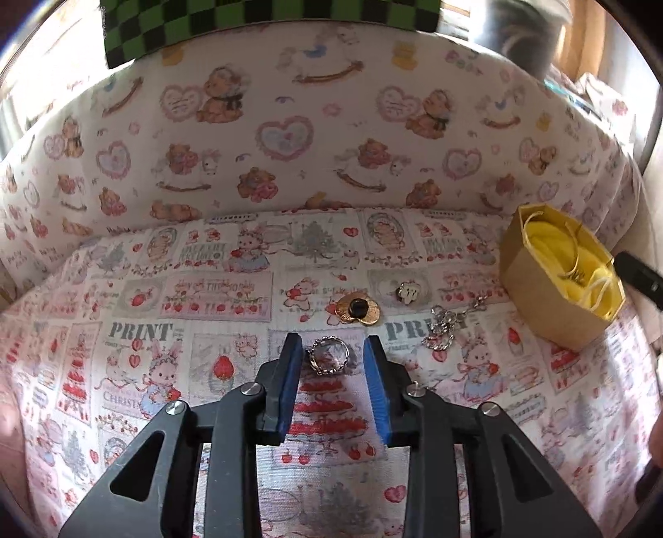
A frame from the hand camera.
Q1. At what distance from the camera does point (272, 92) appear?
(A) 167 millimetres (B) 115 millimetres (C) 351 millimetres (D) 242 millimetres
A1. B

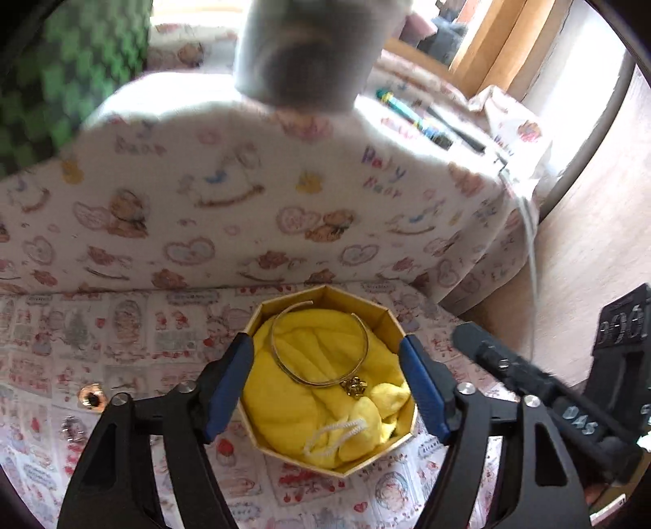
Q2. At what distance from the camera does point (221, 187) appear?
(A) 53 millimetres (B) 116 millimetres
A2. B

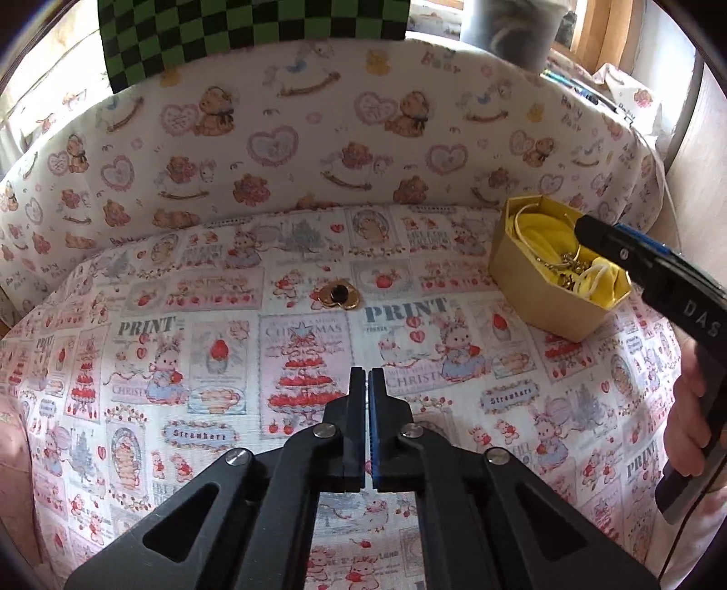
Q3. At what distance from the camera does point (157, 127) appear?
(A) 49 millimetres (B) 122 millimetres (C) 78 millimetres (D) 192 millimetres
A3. B

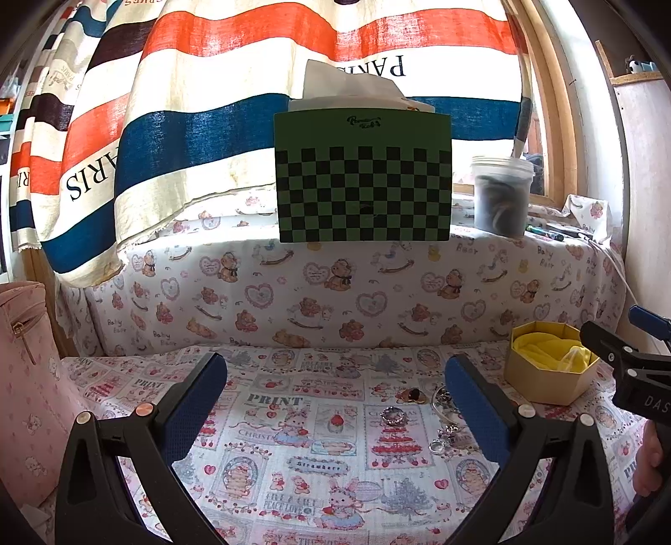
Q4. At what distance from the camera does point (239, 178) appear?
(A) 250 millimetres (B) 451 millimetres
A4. A

